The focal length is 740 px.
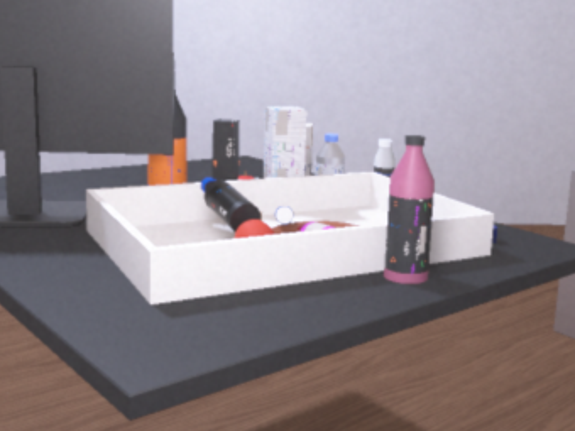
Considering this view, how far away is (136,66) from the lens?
4.614ft

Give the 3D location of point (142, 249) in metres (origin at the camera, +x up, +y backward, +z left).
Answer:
(-0.046, -1.038, 0.196)

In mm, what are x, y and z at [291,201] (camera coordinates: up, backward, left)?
(28, -1528, -9)

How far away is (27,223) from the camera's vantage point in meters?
1.383

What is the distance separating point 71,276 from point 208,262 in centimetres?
22.3

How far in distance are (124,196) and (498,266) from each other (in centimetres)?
67.6

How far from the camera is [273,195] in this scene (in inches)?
59.28

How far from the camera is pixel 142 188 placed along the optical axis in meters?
1.387

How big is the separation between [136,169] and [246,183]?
0.561 meters

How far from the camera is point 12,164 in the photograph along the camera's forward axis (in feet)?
4.623

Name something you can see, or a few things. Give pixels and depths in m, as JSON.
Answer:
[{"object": "bottle", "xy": [410, 217], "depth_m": 1.099}, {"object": "monitor", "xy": [14, 68], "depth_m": 1.367}, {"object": "box", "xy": [225, 149], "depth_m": 1.493}]

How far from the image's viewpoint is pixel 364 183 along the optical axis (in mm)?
1596

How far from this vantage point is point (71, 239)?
131.7 centimetres

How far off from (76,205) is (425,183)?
29.52 inches

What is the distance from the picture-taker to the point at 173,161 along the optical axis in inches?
58.22
